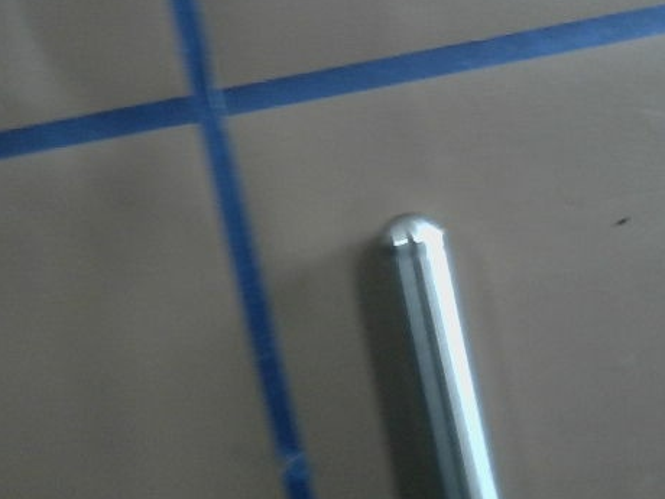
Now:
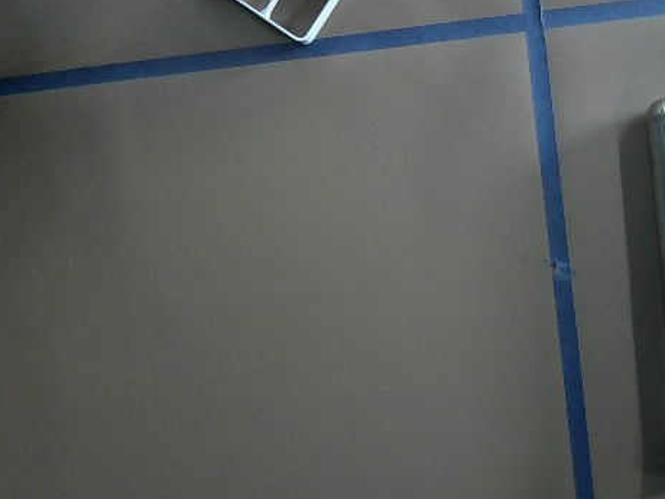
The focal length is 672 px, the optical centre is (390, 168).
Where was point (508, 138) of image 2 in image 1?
[189, 282]
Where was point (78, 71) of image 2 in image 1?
out of view
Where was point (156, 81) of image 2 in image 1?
out of view
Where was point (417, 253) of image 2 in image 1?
[77, 457]
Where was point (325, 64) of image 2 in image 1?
out of view
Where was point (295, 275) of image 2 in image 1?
out of view
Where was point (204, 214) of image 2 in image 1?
out of view
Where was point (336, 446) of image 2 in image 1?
out of view
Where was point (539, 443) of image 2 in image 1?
out of view
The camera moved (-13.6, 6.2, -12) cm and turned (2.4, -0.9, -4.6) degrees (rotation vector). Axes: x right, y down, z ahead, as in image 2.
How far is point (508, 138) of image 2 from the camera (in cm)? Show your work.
Same point in image 1: (189, 282)
Lens distortion: small
With the camera's turn undone = (189, 282) rotated by (-2.4, 0.9, 4.6) degrees = (189, 294)
Disparity in x = 189 - 508 = -319 px
Pixels from centre = 189 - 390 = -201 px
Depth = (focal length × move right - pixels from centre × move ahead) / disparity = (672 × (-13.6) - (-201) × (-12)) / (-319) = (-9139.2 - 2412) / (-319) = -11551.2 / (-319) = 36.2 cm
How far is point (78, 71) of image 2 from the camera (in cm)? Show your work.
Same point in image 1: out of view, so can't triangulate
Estimated depth ≈ 37.2 cm
